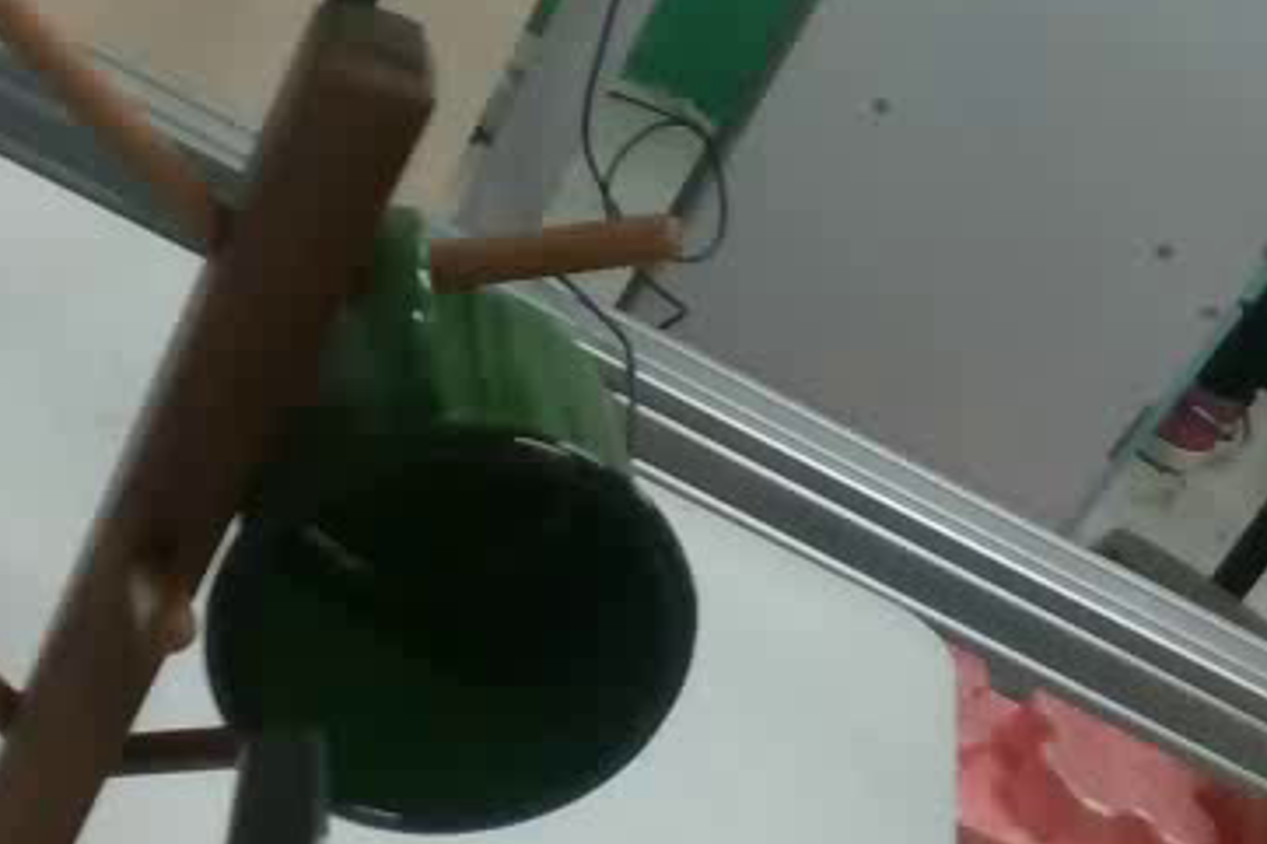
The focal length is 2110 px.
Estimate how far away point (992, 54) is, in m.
1.207
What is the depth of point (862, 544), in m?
1.102
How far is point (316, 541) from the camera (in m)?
0.462
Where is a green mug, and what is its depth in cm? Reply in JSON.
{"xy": [449, 590], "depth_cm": 45.7}
